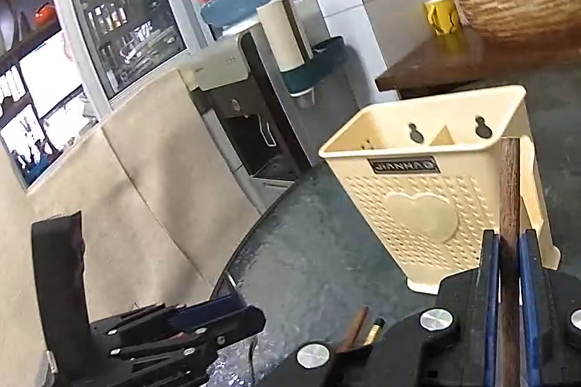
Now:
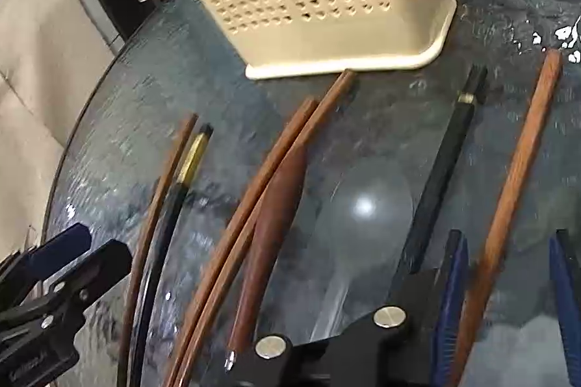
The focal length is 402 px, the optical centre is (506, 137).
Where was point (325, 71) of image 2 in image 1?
hidden
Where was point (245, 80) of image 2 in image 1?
[405, 286]
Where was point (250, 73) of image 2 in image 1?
[411, 285]
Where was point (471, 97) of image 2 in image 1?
hidden
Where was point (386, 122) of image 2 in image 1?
hidden
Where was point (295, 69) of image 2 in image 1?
hidden
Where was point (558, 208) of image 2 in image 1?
out of view
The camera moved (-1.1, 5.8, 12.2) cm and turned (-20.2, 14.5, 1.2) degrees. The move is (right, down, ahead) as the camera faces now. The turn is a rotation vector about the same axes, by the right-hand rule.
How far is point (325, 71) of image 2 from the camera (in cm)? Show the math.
Match in image 1: hidden, so can't triangulate
Depth ≈ 20.2 cm
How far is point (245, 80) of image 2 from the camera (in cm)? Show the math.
Match in image 1: (405, 286)
Lens distortion: too large to triangulate
Depth ≈ 21.6 cm
